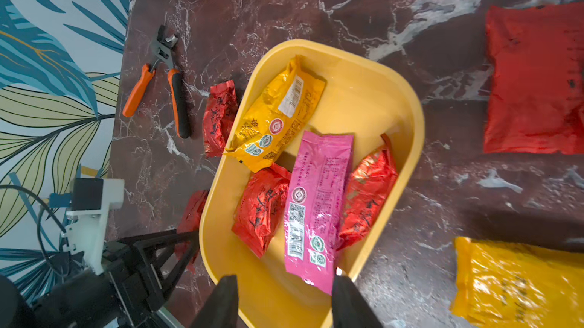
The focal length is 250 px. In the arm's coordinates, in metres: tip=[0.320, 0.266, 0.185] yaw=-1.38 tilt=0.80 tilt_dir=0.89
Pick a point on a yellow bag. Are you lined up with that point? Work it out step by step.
Yellow bag: at (569, 303)
Where the gripper would land if it went straight down: (365, 234)
Error right in the picture ≈ 0.107 m
Error up in the picture ≈ -0.029 m
Picture right, in the arm's axes = (cos(yaw), sin(yaw)) = (cos(-1.38), sin(-1.38)) = (0.190, -0.982)
Picture up, in the arm's axes = (-sin(yaw), cos(yaw)) = (0.982, 0.190)
Move = error right × picture right + error up × picture up = 0.107 × (0.190, -0.982) + (-0.029) × (0.982, 0.190) = (-0.008, -0.111) m
Target = tip + move = (0.320, 0.266) + (-0.008, -0.111) = (0.312, 0.155) m
Distance to move = √((-0.008)² + (-0.111)²) = 0.111 m
Lined up (within 0.02 m)? 0.111 ≥ 0.02, so no
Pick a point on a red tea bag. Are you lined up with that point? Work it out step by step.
Red tea bag: at (220, 112)
Where the gripper would land if it went straight down: (365, 234)
Error right in the picture ≈ -0.184 m
Error up in the picture ≈ 0.113 m
Picture right, in the arm's axes = (cos(yaw), sin(yaw)) = (cos(-1.38), sin(-1.38)) = (0.190, -0.982)
Picture up, in the arm's axes = (-sin(yaw), cos(yaw)) = (0.982, 0.190)
Move = error right × picture right + error up × picture up = -0.184 × (0.190, -0.982) + 0.113 × (0.982, 0.190) = (0.076, 0.202) m
Target = tip + move = (0.320, 0.266) + (0.076, 0.202) = (0.396, 0.468) m
Distance to move = √(0.076² + 0.202²) = 0.216 m
Lined up (within 0.02 m)? 0.216 ≥ 0.02, so no
